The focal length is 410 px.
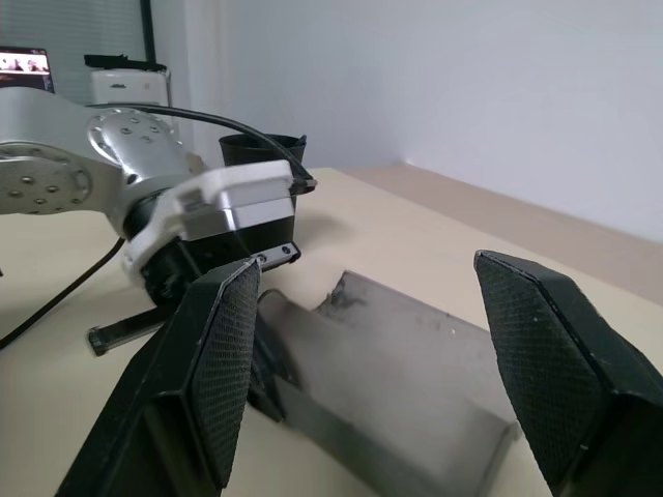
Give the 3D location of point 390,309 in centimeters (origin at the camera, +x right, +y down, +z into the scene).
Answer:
(4.9, 4.8, 31.9)

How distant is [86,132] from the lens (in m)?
0.229

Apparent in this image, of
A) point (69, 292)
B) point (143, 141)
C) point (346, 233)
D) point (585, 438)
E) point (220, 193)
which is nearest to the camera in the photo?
point (585, 438)

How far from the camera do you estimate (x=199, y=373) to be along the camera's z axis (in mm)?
62

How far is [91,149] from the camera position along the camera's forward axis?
22.3 centimetres

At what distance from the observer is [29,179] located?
0.213 m

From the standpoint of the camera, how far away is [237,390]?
3.08 inches

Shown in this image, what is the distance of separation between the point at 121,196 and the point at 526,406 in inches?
9.01

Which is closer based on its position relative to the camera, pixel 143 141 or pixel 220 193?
pixel 220 193

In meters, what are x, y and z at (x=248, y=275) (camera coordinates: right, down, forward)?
(-0.018, 0.006, 0.092)

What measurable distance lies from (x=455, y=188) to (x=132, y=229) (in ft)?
1.925

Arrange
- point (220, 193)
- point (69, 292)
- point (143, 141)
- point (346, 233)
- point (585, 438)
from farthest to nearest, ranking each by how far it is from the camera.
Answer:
point (346, 233) > point (69, 292) > point (143, 141) > point (220, 193) > point (585, 438)

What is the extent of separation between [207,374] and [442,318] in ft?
0.894

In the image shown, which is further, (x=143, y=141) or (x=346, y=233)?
(x=346, y=233)

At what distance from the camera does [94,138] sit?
0.228m

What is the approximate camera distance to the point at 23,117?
0.209 metres

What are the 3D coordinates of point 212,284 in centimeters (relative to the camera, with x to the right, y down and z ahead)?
(-2.1, 0.7, 7.7)

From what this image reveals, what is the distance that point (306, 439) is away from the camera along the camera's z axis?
0.684 feet

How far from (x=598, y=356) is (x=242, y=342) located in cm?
6.2

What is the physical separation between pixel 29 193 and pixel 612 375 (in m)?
0.260

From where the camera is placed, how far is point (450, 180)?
0.763 m

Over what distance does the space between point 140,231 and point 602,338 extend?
228 millimetres

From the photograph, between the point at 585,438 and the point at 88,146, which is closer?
the point at 585,438
